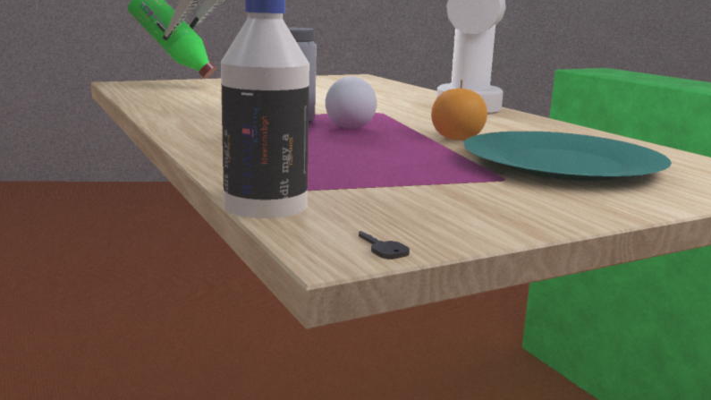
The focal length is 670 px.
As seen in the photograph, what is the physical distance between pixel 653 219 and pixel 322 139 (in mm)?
388

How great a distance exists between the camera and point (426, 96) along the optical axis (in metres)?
1.182

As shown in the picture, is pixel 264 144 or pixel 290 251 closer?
pixel 290 251

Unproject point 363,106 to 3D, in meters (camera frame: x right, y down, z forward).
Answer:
(0.010, -0.116, 0.834)

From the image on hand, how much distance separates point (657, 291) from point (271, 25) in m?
1.529

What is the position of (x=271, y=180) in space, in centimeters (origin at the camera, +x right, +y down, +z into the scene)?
(-6.4, -1.5, 51.2)

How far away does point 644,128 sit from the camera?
5.612ft

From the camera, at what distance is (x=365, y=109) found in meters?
0.837

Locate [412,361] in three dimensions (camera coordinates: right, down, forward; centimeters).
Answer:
(17.9, 50.5, 211.8)

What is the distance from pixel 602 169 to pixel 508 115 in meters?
0.337

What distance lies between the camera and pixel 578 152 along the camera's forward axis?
2.505 ft

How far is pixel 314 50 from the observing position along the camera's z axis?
86.4cm

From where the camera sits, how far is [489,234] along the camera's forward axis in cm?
50.5

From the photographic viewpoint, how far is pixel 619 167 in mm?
700

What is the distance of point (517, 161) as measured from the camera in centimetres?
71.1

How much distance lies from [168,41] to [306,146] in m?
0.719

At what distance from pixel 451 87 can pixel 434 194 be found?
18.75 inches

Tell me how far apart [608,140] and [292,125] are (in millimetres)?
433

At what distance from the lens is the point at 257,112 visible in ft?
1.626
